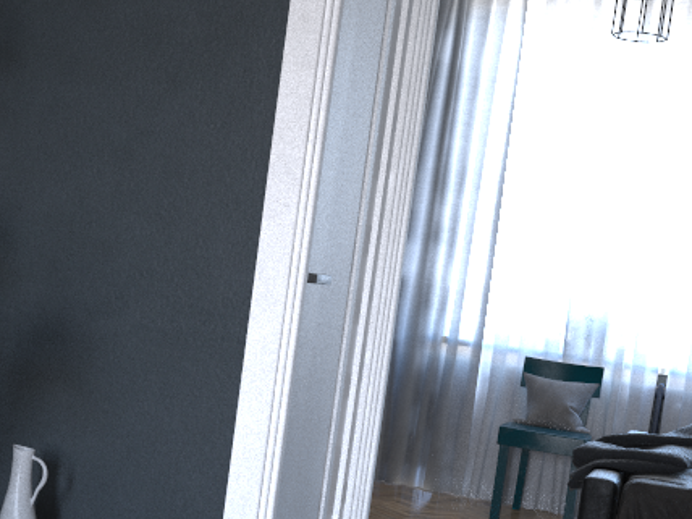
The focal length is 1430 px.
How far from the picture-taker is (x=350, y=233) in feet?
12.6

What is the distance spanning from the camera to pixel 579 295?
7.51m

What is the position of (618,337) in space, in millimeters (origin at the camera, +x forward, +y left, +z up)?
(7443, -1386, -402)

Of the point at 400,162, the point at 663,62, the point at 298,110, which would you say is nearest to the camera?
the point at 298,110

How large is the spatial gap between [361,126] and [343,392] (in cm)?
73

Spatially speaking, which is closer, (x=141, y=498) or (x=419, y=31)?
(x=141, y=498)

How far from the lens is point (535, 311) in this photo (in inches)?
298

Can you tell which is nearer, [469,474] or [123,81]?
[123,81]

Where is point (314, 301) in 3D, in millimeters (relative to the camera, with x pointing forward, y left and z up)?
(3600, 80, -106)

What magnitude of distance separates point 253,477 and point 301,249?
0.52 metres

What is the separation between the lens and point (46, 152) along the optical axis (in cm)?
336

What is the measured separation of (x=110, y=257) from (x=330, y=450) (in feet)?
3.10

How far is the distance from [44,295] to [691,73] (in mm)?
4876

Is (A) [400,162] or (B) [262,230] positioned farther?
(A) [400,162]

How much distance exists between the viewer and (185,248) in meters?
3.26

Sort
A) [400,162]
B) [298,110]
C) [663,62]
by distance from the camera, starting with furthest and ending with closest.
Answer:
[663,62]
[400,162]
[298,110]

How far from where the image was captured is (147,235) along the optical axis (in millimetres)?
3286

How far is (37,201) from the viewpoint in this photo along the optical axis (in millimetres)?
3360

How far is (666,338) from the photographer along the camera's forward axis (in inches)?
309

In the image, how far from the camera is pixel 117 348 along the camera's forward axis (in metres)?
3.30

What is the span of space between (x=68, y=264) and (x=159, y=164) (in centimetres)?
32

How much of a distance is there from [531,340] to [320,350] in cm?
400

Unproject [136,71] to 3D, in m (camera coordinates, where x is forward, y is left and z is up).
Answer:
(3.31, 0.48, 0.43)
